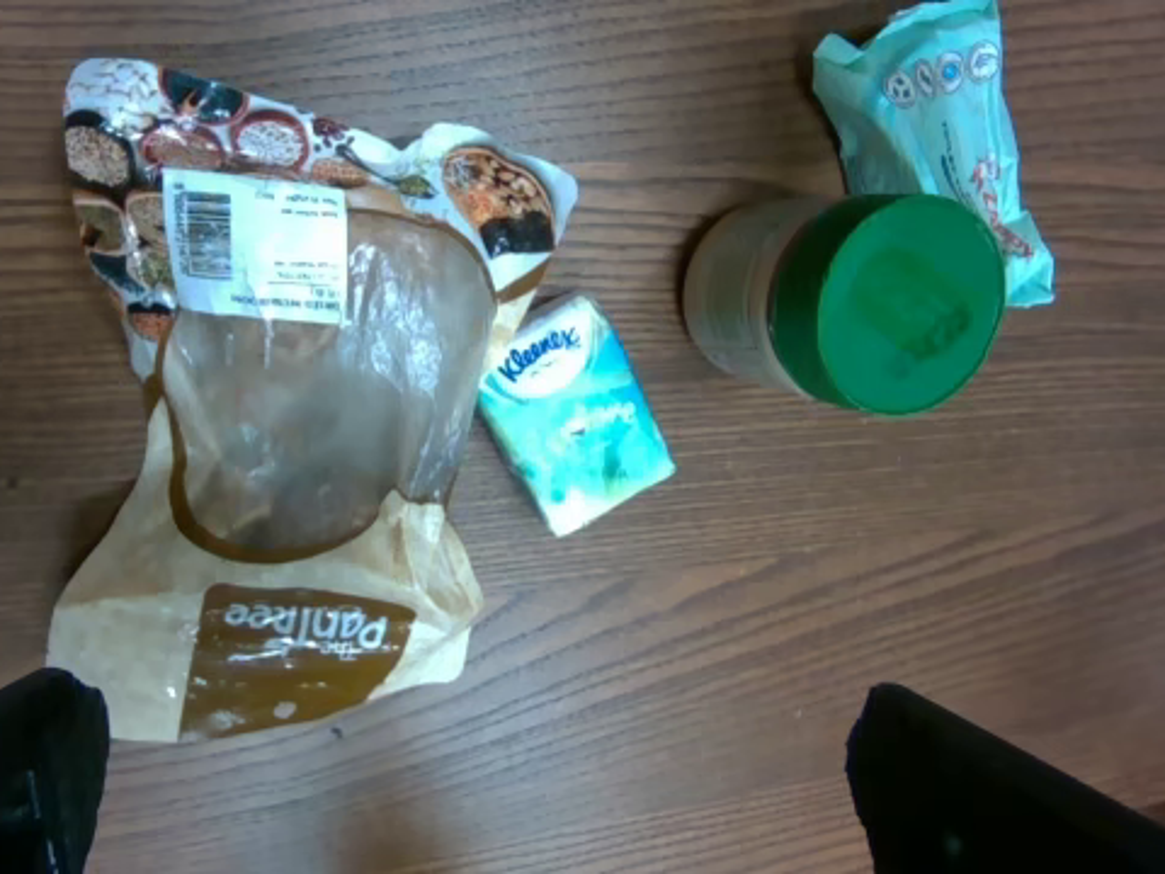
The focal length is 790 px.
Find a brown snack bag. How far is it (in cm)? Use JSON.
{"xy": [319, 258], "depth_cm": 22.1}
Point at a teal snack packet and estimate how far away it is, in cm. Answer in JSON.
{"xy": [908, 88], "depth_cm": 27.8}
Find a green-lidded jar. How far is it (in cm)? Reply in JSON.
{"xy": [843, 292], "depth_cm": 22.7}
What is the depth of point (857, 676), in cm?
37.3
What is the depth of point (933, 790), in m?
0.079
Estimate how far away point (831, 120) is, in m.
0.295
